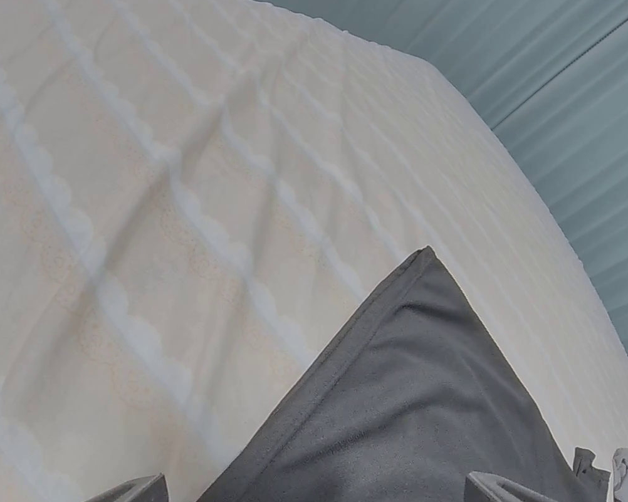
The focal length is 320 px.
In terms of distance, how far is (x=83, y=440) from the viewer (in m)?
0.109

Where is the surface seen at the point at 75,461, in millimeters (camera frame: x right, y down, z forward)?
(-106, 85, 102)

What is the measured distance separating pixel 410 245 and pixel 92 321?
28.2 centimetres

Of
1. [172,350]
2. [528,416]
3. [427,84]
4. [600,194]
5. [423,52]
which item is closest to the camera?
[172,350]

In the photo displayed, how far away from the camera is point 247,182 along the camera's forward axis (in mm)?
248

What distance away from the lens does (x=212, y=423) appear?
5.64 inches

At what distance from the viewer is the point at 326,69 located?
0.478 meters

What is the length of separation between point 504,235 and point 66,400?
614 millimetres

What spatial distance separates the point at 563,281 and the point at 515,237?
0.883 feet

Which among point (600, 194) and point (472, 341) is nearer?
point (472, 341)

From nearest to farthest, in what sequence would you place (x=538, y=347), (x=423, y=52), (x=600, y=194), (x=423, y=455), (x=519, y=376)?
(x=423, y=455), (x=519, y=376), (x=538, y=347), (x=600, y=194), (x=423, y=52)

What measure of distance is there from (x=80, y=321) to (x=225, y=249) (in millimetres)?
96

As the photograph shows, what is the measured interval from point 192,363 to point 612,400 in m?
0.924

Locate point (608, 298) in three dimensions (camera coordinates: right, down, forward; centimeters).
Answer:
(137.0, 14.3, 118.7)

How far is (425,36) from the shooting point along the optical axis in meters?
1.349

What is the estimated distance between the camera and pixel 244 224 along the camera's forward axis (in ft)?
0.736

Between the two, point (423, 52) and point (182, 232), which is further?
point (423, 52)

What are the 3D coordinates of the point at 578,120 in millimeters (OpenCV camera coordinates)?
(1043, -584, 1084)

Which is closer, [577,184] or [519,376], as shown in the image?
[519,376]

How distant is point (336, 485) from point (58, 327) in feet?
0.553

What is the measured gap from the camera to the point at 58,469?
96 millimetres

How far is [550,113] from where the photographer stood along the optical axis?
45.02 inches

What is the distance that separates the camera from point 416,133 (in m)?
0.533
